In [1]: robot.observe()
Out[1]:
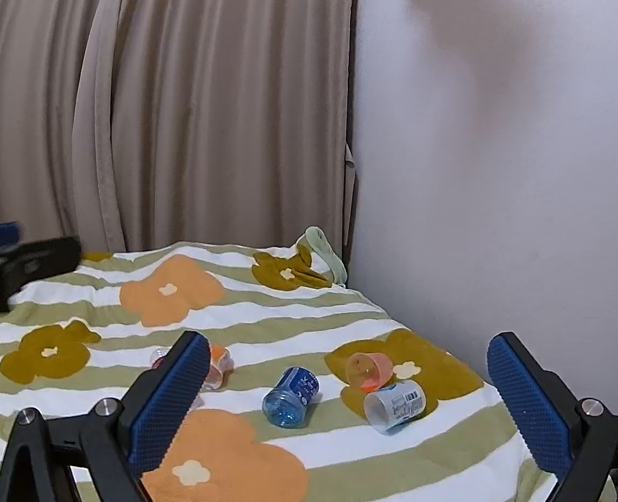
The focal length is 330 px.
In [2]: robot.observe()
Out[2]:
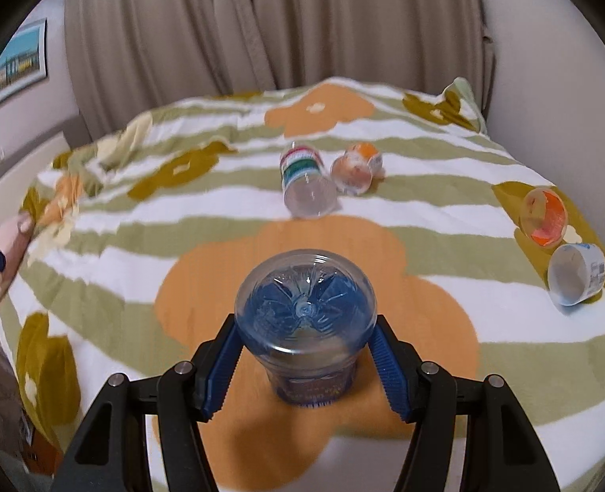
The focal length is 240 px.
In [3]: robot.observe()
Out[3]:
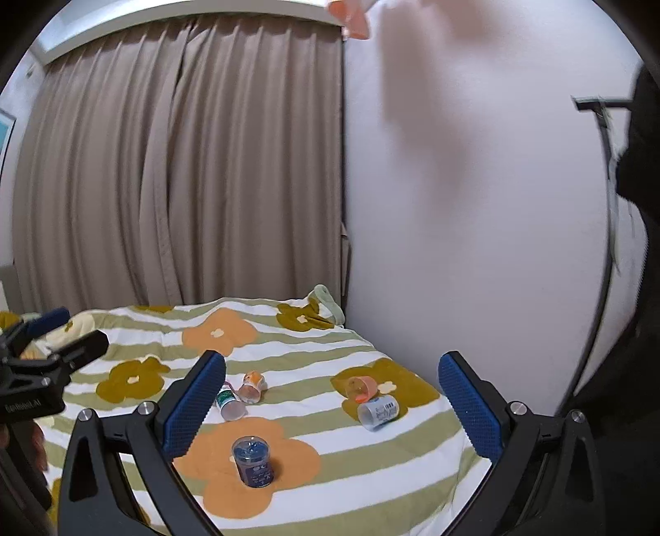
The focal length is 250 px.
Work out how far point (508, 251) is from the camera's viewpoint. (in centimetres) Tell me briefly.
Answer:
Depth: 54.7 centimetres.
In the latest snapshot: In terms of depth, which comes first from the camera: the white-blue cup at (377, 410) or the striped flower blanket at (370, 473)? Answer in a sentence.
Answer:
It looks like the striped flower blanket is nearer.
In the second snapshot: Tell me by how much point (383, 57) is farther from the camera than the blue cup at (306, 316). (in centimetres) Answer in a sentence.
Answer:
Point (383, 57) is 58.4 centimetres farther back.
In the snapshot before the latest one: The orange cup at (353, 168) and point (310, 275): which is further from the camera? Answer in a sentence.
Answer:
My answer is the orange cup at (353, 168).
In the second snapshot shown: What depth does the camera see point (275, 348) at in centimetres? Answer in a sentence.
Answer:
The depth is 9.6 centimetres.
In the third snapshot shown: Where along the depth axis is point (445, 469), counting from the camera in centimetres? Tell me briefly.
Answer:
Roughly 35.0 centimetres.
